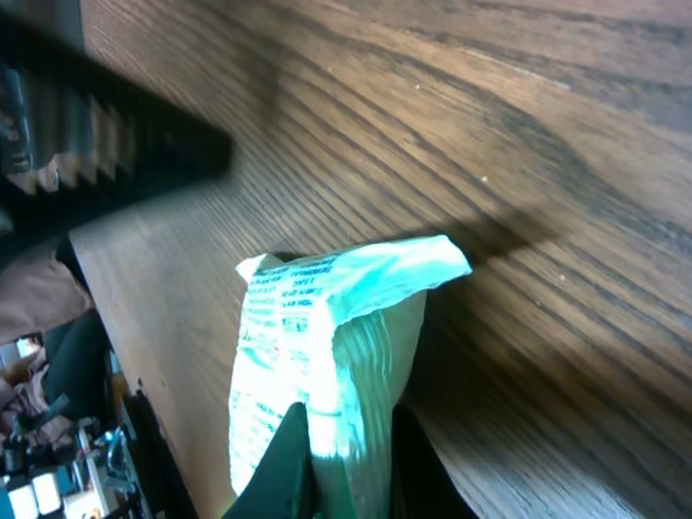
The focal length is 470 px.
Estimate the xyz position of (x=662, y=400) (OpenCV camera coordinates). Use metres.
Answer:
(0.050, 0.022, 0.071)

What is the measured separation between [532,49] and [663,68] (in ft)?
0.071

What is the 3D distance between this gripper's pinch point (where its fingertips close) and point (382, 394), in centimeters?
1.9

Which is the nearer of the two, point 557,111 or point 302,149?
point 557,111

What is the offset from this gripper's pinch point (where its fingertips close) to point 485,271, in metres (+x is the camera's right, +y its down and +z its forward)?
(0.025, -0.032, 0.000)

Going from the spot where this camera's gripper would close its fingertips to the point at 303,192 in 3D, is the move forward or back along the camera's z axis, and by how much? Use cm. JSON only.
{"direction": "forward", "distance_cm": 5.1}

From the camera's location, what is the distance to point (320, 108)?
0.131 m

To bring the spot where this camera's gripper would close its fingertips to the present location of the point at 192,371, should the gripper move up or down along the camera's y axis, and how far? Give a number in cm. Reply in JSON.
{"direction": "down", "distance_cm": 3.3}

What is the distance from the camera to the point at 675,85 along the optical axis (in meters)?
0.062

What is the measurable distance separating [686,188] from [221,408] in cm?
24.1

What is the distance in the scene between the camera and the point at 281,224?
0.161 m

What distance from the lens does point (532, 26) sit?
7.7 centimetres

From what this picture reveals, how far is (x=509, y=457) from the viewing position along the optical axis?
98 mm

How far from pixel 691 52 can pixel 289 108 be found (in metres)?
0.107

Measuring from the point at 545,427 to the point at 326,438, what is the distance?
0.149 ft

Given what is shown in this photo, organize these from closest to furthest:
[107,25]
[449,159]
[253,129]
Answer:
[449,159], [253,129], [107,25]

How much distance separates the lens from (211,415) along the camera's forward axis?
27.4 centimetres

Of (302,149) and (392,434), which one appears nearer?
(392,434)

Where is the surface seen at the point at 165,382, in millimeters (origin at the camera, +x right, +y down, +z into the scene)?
(-134, 92, 353)

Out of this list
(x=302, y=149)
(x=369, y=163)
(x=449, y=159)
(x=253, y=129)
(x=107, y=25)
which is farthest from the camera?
(x=107, y=25)

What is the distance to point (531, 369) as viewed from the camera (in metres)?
0.090

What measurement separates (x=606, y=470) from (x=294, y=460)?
5.6 centimetres

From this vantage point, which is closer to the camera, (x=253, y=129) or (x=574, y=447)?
(x=574, y=447)

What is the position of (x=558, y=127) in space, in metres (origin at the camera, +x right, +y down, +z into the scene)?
(0.036, -0.022, 0.077)

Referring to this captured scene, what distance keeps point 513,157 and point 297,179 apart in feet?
0.257

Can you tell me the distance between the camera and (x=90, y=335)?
6.411 ft

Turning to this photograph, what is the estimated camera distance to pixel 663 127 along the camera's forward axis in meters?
0.064
